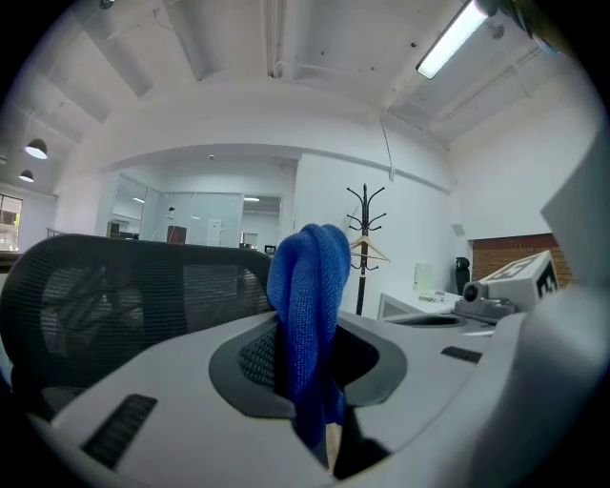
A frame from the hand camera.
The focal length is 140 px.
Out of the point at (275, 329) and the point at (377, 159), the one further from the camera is the point at (377, 159).
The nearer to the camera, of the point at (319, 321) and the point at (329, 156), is the point at (319, 321).
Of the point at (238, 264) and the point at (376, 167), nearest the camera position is the point at (238, 264).
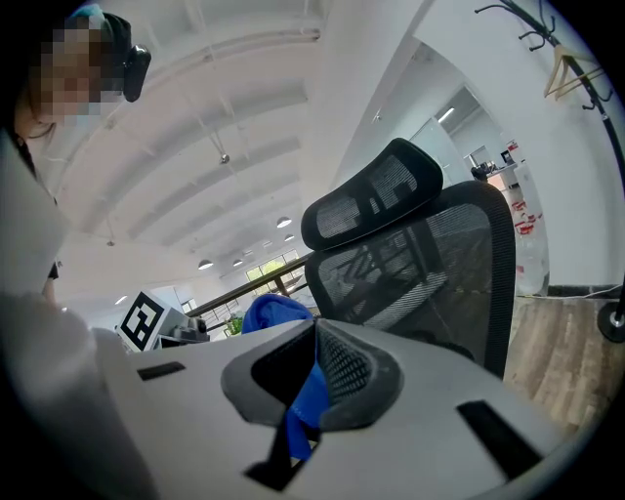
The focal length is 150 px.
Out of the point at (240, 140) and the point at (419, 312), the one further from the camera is the point at (240, 140).
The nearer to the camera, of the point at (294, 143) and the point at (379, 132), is the point at (379, 132).
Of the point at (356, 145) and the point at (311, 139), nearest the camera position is the point at (356, 145).
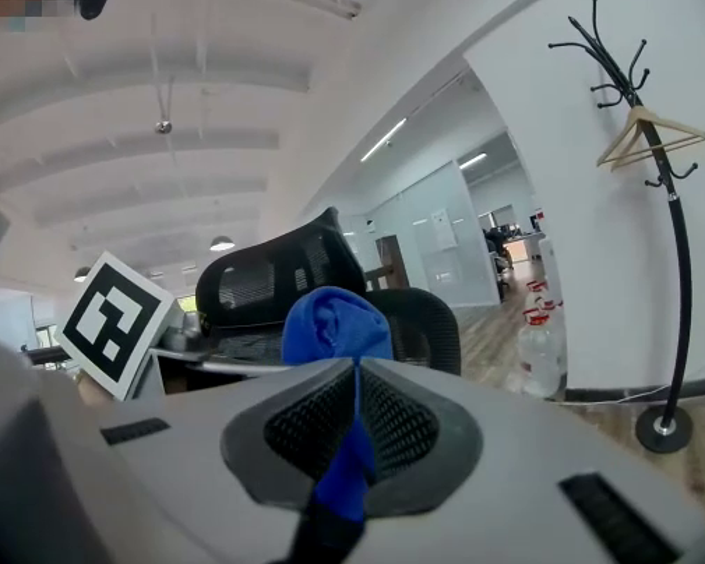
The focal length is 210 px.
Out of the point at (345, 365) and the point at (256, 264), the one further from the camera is the point at (256, 264).
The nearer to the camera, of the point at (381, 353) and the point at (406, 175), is the point at (381, 353).
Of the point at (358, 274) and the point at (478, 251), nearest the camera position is the point at (358, 274).
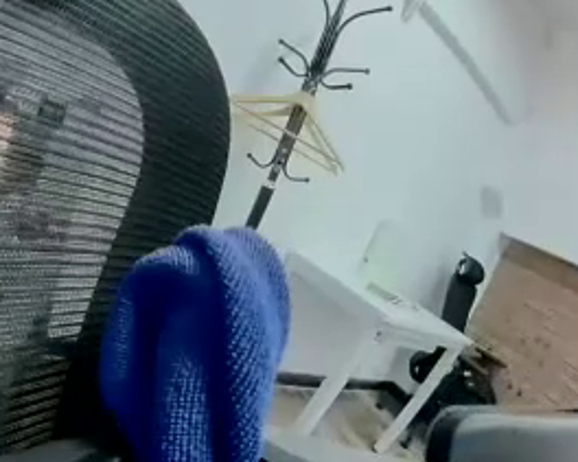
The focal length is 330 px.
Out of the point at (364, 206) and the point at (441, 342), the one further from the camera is the point at (364, 206).
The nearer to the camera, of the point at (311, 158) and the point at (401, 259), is the point at (311, 158).
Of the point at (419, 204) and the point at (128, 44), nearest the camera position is the point at (128, 44).
